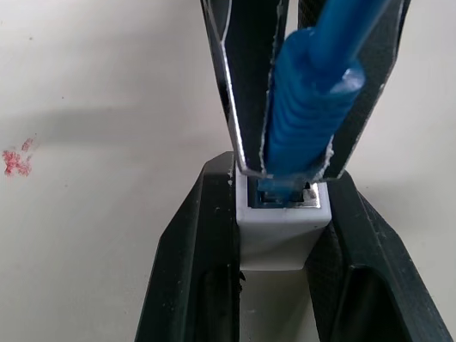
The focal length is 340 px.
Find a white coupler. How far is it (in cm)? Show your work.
Pixel: (281, 218)
Opposite edges: (236, 219), (331, 219)
Span in pixels = 331 - 236 = 95 px
Physical span ≈ 1.9 cm
Depth = focal length · physical span / span in pixels = 340 · 1.9 / 95 = 6.8 cm
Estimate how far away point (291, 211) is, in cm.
6.6
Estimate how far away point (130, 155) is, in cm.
11.4
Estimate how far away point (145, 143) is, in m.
0.12
